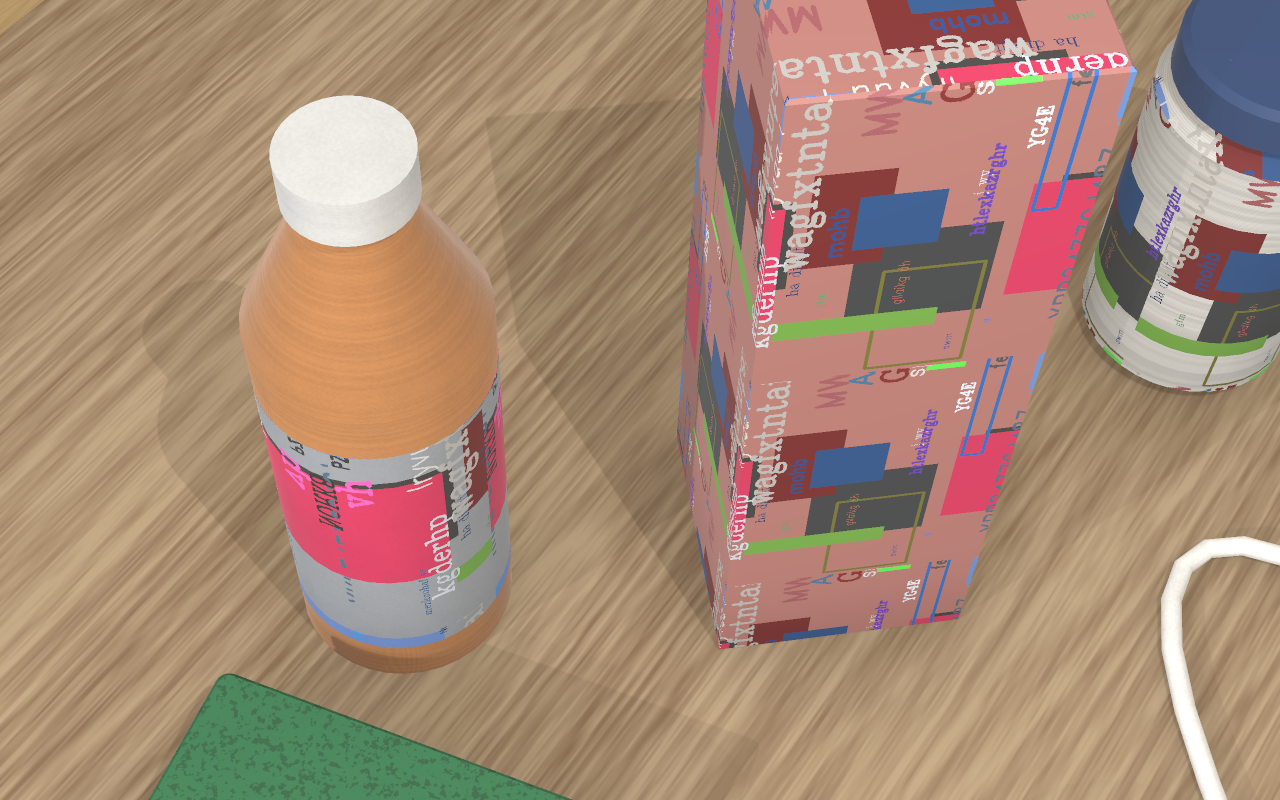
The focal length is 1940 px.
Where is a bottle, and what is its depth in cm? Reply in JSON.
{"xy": [379, 395], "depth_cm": 41.9}
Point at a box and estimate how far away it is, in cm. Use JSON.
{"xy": [877, 289], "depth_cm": 40.4}
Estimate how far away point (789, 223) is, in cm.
38.2
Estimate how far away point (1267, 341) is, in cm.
56.1
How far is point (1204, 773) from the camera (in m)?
0.51
